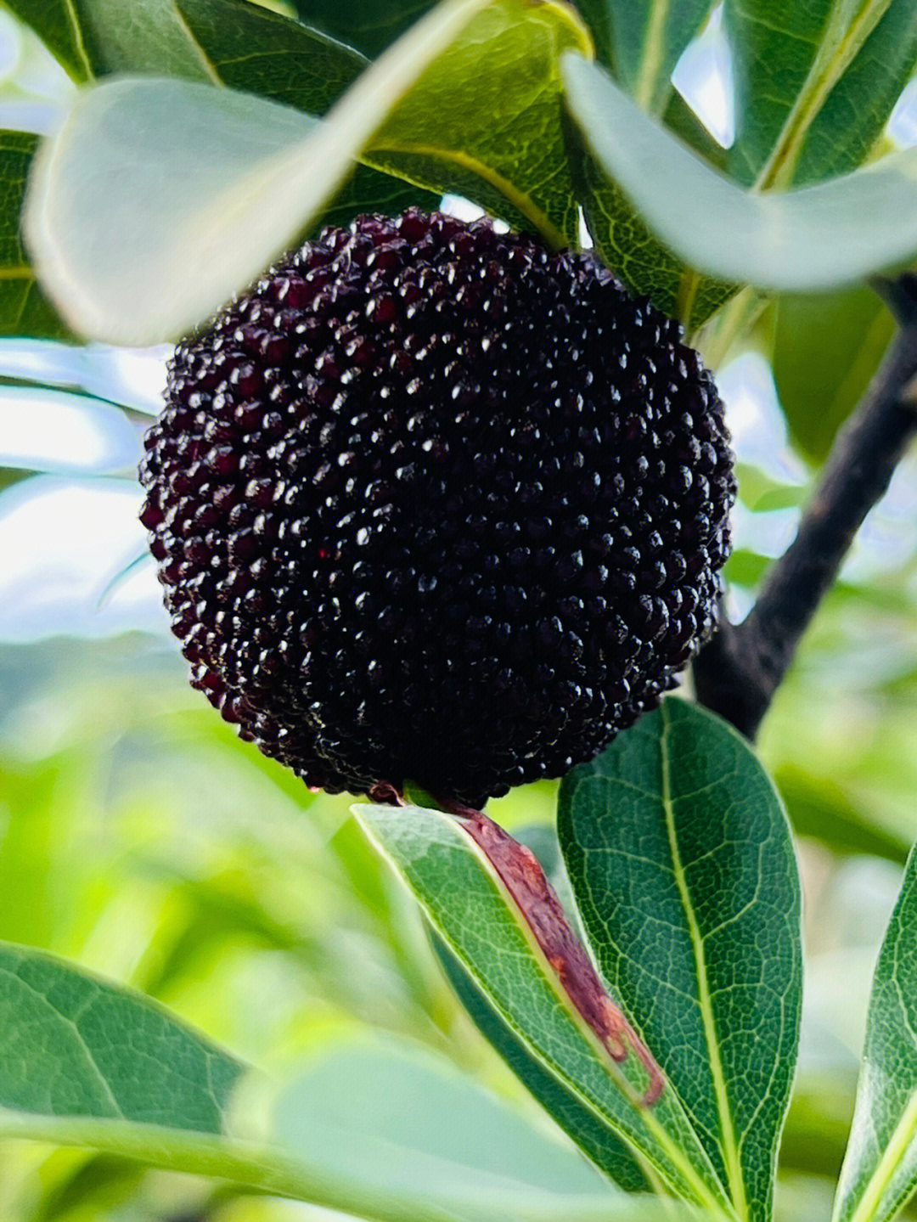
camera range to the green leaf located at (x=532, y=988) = 105 mm
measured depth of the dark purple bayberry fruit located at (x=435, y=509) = 103 mm
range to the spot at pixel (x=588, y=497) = 104 mm
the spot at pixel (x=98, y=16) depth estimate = 110 mm
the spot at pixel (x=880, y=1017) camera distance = 116 mm
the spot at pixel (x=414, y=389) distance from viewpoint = 103 mm
